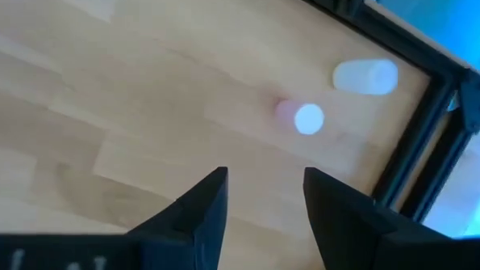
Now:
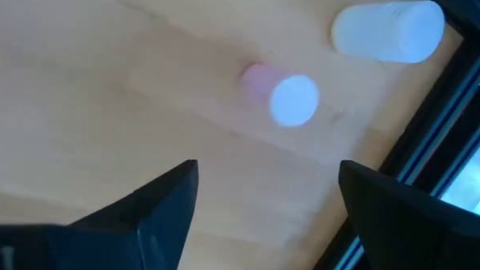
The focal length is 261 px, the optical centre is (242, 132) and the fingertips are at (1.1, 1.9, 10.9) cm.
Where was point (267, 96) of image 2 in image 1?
[290, 120]
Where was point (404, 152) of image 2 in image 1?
[396, 162]
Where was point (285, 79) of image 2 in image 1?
[301, 107]
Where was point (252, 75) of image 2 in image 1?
[280, 107]
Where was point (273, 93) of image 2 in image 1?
[294, 115]
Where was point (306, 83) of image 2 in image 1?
[314, 109]
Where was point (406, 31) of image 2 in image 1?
[373, 77]
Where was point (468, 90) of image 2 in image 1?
[438, 114]
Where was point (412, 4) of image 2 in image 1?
[376, 62]
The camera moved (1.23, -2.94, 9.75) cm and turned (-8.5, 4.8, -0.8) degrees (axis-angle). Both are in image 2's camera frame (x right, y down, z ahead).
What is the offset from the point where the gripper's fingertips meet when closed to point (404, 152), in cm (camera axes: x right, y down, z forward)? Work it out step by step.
Match in image 1: (396, 162)
Lens distortion: small
With the camera's turn undone = (396, 162) rotated by (8.5, -4.8, 0.8) degrees = (367, 125)
Parallax in x = 367 - 404 = -37 px
Pixels from centre = 367 - 242 = 125 px
Depth = (focal length × move right - pixels from centre × move ahead) / parallax = (261 × 1.23 - 125 × 9.75) / (-37) = (321.03 - 1218.75) / (-37) = -897.72 / (-37) = 24.3 cm
Right of the camera ≈ 15.3 cm
Down from the camera ≈ 1.9 cm
From the fingertips = (right, down, depth) - fingertips = (15.3, 1.9, 24.3) - (1.1, 1.9, 10.9) = (14.2, 0.0, 13.4) cm
Between the fingers? no
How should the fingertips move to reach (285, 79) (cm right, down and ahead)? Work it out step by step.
Match in image 1: (301, 107)
Lens distortion: small
With the camera's turn undone = (301, 107) rotated by (8.5, -4.8, 0.8) degrees = (280, 68)
Parallax in y = 68 - 79 = -11 px
Pixels from centre = 68 - 132 = -64 px
Depth = (focal length × move down - pixels from centre × move ahead) / parallax = (261 × (-2.94) - (-64) × 9.75) / (-11) = (-767.34 - (-624)) / (-11) = -143.34 / (-11) = 13.0 cm
Right of the camera = (x - centre x) × depth / focal length = (285 - 242) × 13.0 / 261 = 2.1 cm
Down from the camera = (y - centre y) × depth / focal length = (79 - 132) × 13.0 / 261 = -2.6 cm
From the fingertips = (right, down, depth) - fingertips = (2.1, -2.6, 13.0) - (1.1, 1.9, 10.9) = (1.0, -4.5, 2.1) cm
Between the fingers? no
